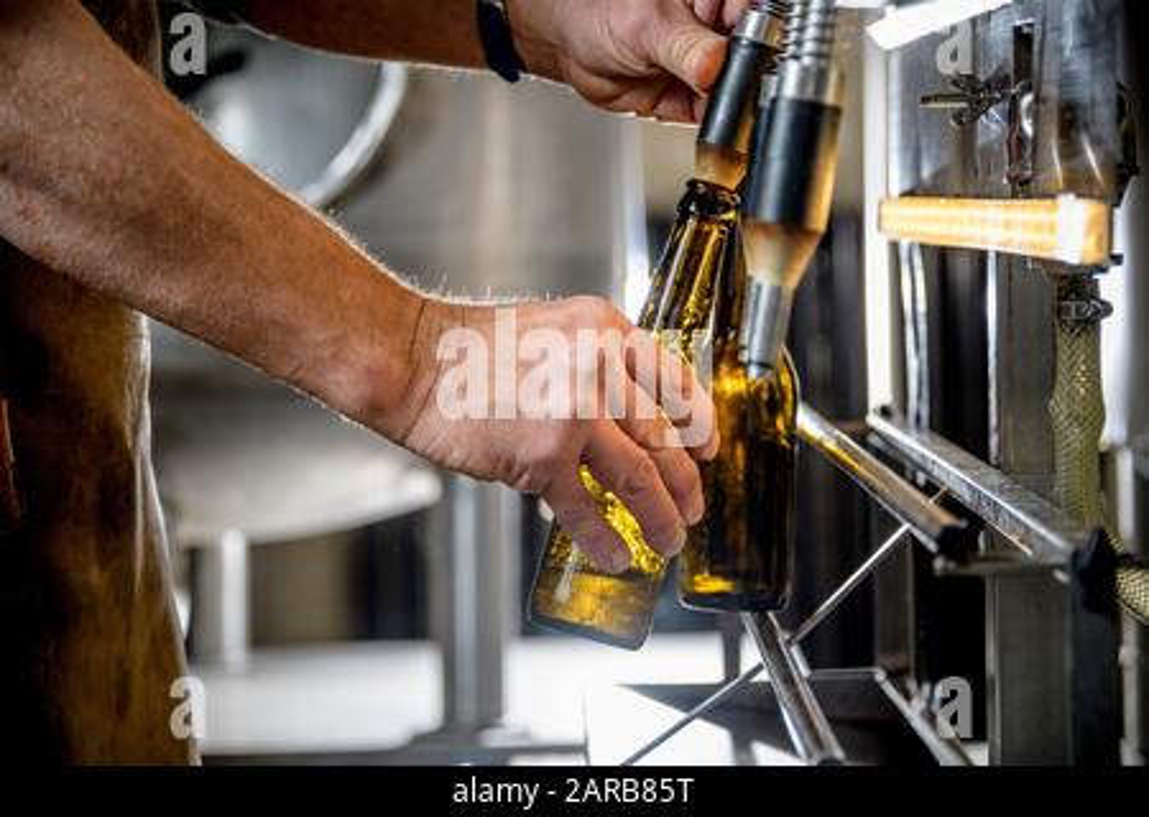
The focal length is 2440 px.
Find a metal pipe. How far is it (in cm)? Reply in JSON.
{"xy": [986, 491], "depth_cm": 109.8}
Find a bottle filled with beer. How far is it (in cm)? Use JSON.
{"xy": [744, 468], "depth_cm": 132.6}
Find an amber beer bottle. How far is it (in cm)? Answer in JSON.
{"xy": [677, 328], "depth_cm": 128.2}
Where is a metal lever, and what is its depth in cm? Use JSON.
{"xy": [882, 483], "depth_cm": 109.9}
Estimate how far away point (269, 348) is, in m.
1.07
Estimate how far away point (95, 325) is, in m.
1.25
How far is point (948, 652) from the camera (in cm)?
144.7
